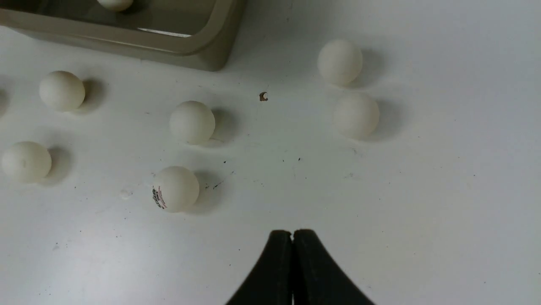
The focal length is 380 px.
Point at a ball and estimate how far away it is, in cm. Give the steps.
Pixel: (27, 161)
Endpoints: (26, 141), (26, 182)
Size in the image = 182 - 141 = 41 px
True size ~ 3.8 cm
Depth = focal length * true size / size in the image = 380 * 3.8 / 41 = 35.2 cm
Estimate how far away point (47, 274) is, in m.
0.35
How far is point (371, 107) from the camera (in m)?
0.32
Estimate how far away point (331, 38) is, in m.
0.38
